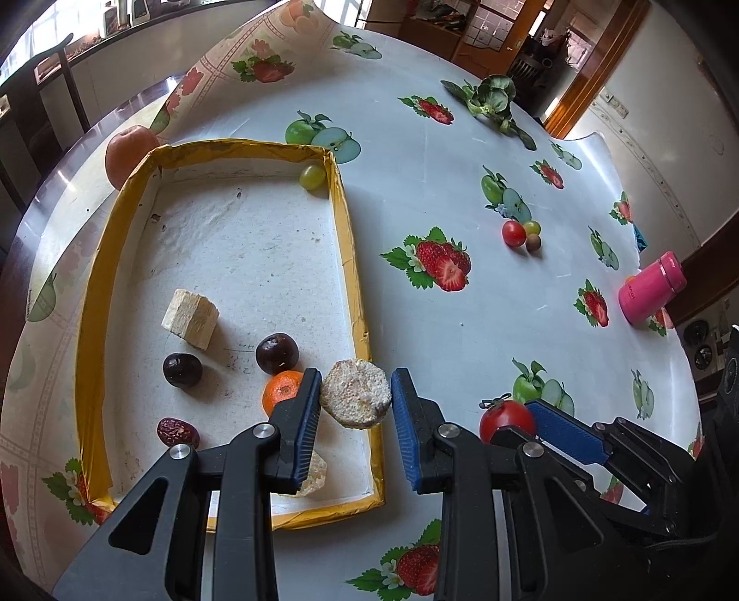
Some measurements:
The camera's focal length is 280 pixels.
(1) distance camera point 521,163
Report lengths in inches. No need to be exact. Number only.
Solution: 15
(2) Estimate the distance between the camera and point 453,174. Report lengths in inches. No need to be exact. Number only.
Solution: 13
(3) How much distance separates the camera from point 324,360, in inches? No need to be exact. Number only.
Solution: 8
